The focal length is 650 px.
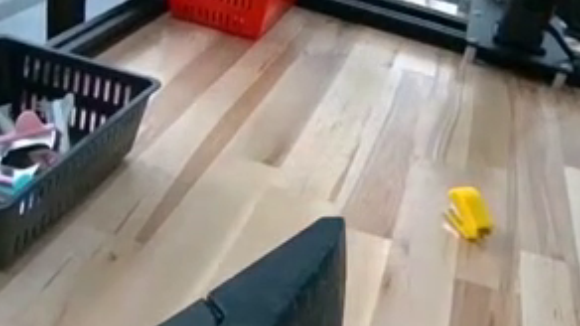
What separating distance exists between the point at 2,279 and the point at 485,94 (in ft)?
1.540

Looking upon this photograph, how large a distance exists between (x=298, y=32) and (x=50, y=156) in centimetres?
35.9

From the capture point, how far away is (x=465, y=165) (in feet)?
1.696

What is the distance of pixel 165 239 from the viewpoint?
1.295ft

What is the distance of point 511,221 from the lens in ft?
1.507

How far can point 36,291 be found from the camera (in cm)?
35.0

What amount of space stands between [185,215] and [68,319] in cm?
10.0

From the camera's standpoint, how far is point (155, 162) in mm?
460

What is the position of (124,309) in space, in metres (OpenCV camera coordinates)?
(-0.081, 0.074, 0.348)

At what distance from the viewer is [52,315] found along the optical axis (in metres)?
0.339

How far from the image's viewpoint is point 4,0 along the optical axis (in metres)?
2.629

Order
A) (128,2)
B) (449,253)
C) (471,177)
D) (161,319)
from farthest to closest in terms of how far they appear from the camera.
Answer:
(128,2)
(471,177)
(449,253)
(161,319)

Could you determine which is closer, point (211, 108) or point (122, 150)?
point (122, 150)

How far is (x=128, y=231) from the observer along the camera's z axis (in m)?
0.397

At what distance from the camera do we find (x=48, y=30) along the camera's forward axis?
64.5 centimetres

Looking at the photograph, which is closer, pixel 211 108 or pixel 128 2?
pixel 211 108

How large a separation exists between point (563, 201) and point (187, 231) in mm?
294

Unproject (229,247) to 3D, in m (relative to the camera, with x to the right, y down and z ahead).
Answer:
(-0.034, 0.050, 0.397)

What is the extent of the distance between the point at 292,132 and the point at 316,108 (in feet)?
0.165

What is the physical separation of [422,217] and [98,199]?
0.209 m

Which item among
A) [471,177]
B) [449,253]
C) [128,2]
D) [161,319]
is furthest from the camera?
[128,2]

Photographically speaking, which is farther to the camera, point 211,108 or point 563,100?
point 563,100

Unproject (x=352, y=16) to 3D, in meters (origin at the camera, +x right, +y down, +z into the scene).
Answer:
(0.075, -0.173, 0.760)
